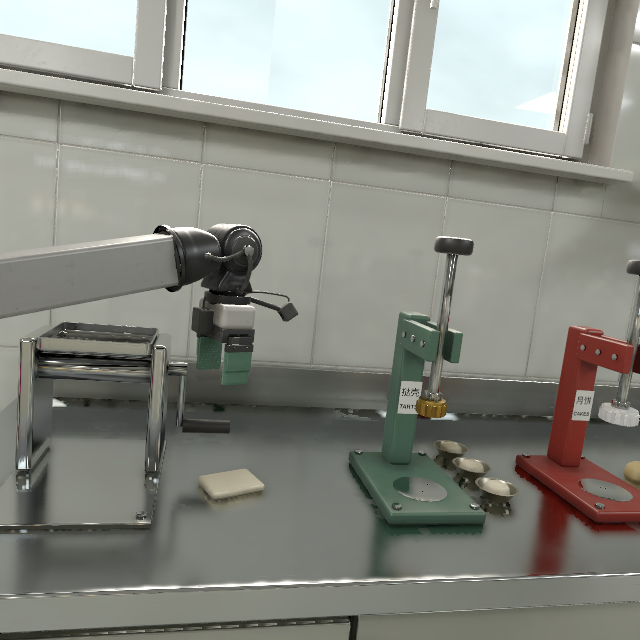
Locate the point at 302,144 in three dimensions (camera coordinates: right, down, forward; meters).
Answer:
(-0.041, -0.412, 1.243)

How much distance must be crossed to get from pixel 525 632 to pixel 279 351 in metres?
0.782

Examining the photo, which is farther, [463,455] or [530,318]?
[530,318]

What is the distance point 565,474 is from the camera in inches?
39.91

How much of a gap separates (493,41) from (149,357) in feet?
10.077

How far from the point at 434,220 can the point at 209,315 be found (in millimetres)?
769

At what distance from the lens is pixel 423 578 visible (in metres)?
0.668

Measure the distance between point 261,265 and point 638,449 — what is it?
1.011 meters

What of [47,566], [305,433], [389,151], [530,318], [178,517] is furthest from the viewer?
[530,318]

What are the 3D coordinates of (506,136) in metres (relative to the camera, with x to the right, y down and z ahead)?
(0.498, -0.490, 1.412)

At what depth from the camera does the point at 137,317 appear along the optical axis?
122.7 cm

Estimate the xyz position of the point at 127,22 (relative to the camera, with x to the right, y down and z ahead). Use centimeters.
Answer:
(-97.8, -151.2, 268.9)

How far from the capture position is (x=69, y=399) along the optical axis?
119.5 centimetres

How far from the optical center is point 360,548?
2.365 ft

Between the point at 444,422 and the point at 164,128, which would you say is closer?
the point at 164,128

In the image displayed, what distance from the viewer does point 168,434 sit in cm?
105.2

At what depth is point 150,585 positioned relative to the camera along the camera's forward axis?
1.968 ft

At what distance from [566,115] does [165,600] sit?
4.899ft

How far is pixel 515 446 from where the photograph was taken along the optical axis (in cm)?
120.3

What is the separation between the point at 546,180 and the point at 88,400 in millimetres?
1260

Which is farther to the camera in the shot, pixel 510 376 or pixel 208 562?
pixel 510 376

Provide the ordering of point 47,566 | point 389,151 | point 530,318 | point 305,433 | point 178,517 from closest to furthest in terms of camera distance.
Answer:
point 47,566, point 178,517, point 305,433, point 389,151, point 530,318

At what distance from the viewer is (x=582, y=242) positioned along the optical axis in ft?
4.716
